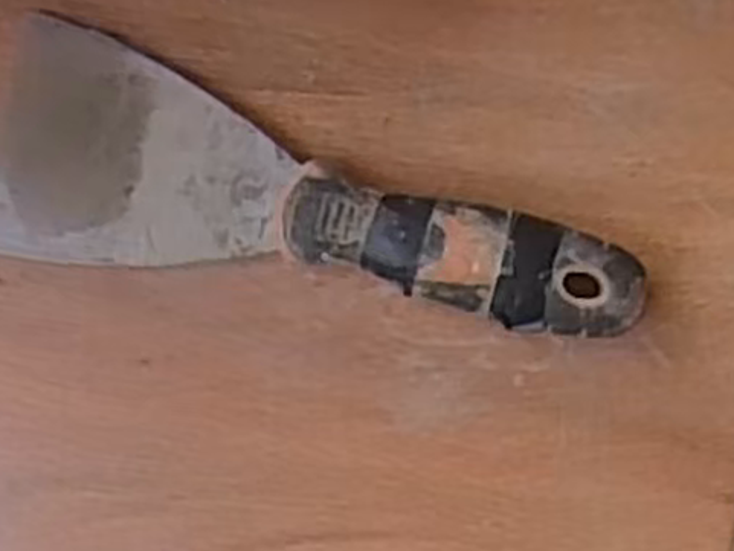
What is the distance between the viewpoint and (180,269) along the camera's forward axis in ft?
1.17

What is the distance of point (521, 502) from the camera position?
360 mm

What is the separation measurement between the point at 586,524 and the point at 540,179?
10.8cm

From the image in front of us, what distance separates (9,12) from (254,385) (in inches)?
5.39

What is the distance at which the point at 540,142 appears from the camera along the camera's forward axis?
362 mm

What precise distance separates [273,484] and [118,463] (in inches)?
1.88

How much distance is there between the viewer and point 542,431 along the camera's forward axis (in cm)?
36.0

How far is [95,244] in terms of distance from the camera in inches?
14.11

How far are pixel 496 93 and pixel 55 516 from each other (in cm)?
18.7

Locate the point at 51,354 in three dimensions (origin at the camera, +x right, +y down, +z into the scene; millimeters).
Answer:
(-96, 24, 359)

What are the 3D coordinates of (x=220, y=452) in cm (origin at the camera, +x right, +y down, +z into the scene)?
(-4.5, 5.4, 35.8)

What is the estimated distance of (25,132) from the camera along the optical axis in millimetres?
359

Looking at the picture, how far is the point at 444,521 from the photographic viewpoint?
36.1cm

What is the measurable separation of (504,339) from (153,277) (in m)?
0.11

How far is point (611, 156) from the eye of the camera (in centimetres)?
36.3

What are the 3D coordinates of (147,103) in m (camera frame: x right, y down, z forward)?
(-0.067, -0.052, 0.357)

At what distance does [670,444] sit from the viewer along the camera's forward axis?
360mm
